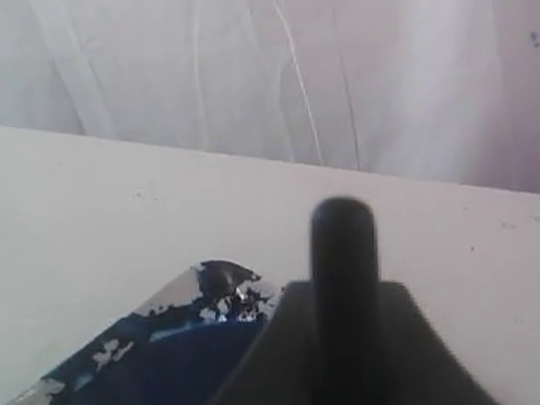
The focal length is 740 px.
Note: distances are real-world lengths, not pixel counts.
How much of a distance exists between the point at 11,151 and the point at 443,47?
50.1 cm

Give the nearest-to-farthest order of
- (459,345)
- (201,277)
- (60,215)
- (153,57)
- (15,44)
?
(459,345) < (201,277) < (60,215) < (153,57) < (15,44)

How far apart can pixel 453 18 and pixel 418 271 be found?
20.3 cm

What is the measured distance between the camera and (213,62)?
74.0 centimetres

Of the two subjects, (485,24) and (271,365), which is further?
(485,24)

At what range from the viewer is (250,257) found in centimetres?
56.5

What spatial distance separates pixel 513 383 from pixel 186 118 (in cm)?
50.2

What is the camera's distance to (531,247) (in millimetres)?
503

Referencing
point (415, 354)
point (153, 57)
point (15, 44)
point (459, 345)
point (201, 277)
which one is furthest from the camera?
point (15, 44)

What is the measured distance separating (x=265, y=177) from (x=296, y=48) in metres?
0.12

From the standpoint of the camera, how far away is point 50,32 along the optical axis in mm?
875

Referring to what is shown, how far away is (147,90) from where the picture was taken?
825 mm

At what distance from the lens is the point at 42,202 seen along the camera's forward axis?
0.71 meters

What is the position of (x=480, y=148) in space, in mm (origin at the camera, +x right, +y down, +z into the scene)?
(178, -45, 611)

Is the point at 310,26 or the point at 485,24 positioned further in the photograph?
the point at 310,26

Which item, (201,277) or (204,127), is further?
(204,127)

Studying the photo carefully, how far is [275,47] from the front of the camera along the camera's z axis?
2.236ft

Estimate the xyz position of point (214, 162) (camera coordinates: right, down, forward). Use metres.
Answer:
(-0.053, -0.039, 0.715)

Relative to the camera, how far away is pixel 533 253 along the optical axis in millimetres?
498

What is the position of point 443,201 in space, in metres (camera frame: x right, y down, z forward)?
(0.137, -0.001, 0.575)

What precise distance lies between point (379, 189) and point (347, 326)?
519 millimetres

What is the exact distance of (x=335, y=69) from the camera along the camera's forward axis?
0.65 meters

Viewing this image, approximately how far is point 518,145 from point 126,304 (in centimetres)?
33.0
